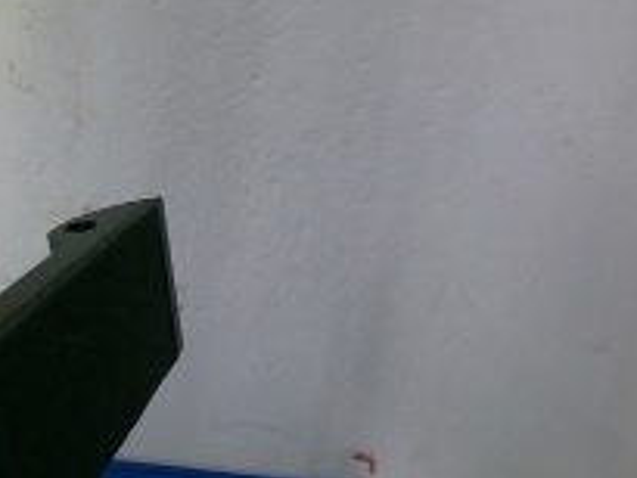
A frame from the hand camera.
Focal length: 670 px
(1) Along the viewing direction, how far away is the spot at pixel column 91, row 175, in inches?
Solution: Maybe 9.8 inches.
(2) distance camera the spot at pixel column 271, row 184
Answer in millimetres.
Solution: The camera is 244 millimetres from the spot at pixel column 271, row 184.
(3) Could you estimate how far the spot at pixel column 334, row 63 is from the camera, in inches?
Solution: That's 9.2 inches.
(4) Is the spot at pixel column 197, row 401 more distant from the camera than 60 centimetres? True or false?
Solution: False.
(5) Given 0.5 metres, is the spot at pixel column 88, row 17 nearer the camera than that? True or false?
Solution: True.
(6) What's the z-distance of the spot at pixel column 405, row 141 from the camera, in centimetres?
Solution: 23.6 centimetres or so.
